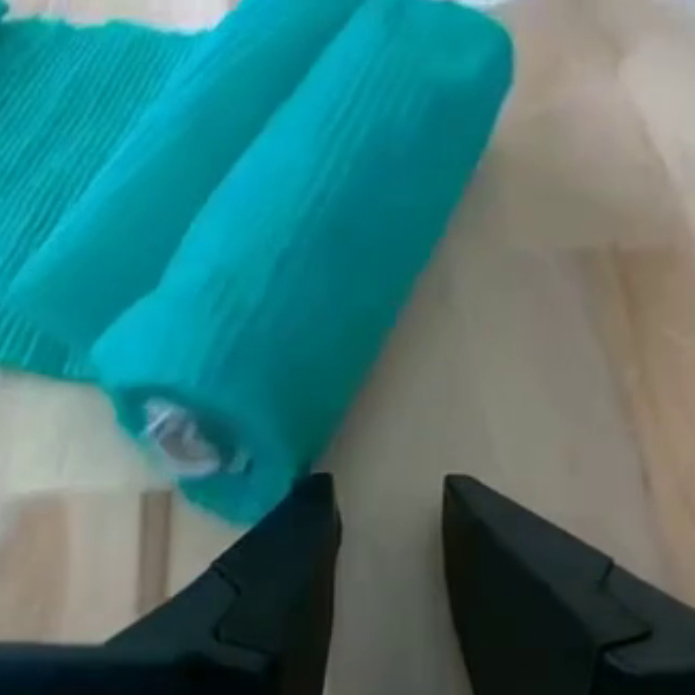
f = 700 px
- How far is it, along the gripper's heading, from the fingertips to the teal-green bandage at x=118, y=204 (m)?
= 0.021
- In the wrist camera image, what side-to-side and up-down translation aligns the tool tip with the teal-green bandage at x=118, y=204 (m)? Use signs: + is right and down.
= (-0.042, -0.045)
